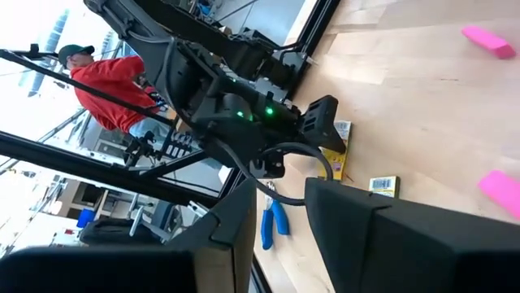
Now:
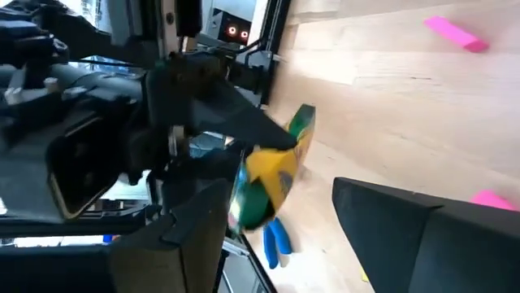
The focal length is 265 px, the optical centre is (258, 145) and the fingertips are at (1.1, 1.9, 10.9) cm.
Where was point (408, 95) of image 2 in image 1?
[434, 94]
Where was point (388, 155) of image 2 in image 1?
[407, 143]
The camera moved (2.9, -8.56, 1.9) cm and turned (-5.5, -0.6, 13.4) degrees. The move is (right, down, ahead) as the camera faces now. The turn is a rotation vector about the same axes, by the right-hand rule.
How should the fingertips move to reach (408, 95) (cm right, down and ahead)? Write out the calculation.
Match in image 1: (434, 94)
Lens distortion: small
Without the rotation = (434, 94) rotated by (5.5, 0.6, -13.4) degrees = (423, 25)
Disparity in y = 25 − 95 = -70 px
Pixels from centre = 25 − 145 = -120 px
Depth = (focal length × move down − pixels from centre × move ahead) / disparity = (265 × (-8.56) − (-120) × 1.9) / (-70) = (-2268.4 − (-228)) / (-70) = -2040.4 / (-70) = 29.1 cm
Right of the camera = (x − centre x) × depth / focal length = (408 − 258) × 29.1 / 265 = 16.5 cm
Down from the camera = (y − centre y) × depth / focal length = (95 − 145) × 29.1 / 265 = -5.5 cm
Offset = (right, down, depth) − fingertips = (16.5, -5.5, 29.1) − (1.1, 1.9, 10.9) = (15.4, -7.4, 18.2) cm
Between the fingers? no
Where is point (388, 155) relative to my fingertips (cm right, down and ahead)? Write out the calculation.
Match in image 1: (407, 143)
Lens distortion: small
Without the rotation = (407, 143) rotated by (5.5, 0.6, -13.4) degrees = (405, 82)
Disparity in y = 82 − 155 = -73 px
Pixels from centre = 82 − 145 = -63 px
Depth = (focal length × move down − pixels from centre × move ahead) / disparity = (265 × (-8.56) − (-63) × 1.9) / (-73) = (-2268.4 − (-119.7)) / (-73) = -2148.7 / (-73) = 29.4 cm
Right of the camera = (x − centre x) × depth / focal length = (388 − 258) × 29.4 / 265 = 14.4 cm
Down from the camera = (y − centre y) × depth / focal length = (155 − 145) × 29.4 / 265 = 1.1 cm
Offset = (right, down, depth) − fingertips = (14.4, 1.1, 29.4) − (1.1, 1.9, 10.9) = (13.3, -0.8, 18.5) cm
Between the fingers? no
